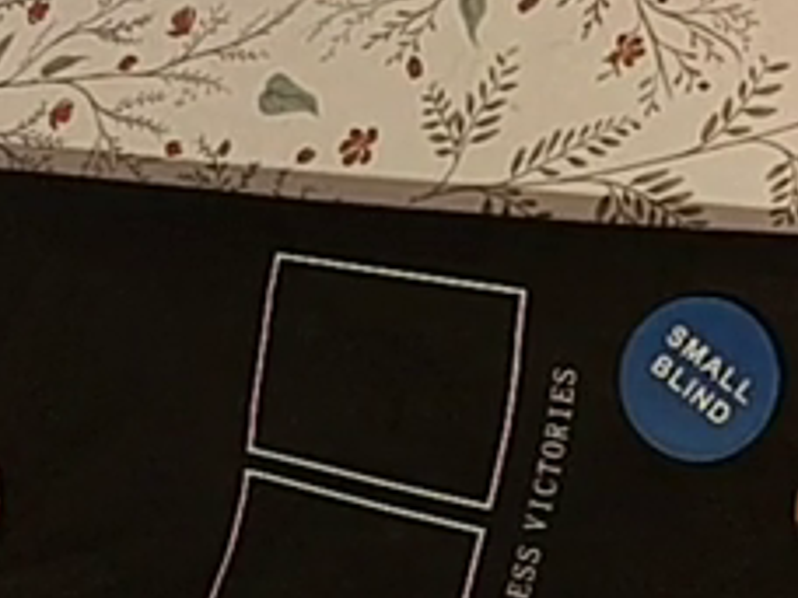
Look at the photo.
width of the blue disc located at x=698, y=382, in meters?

0.049 m

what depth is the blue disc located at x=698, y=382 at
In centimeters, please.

34.2 cm

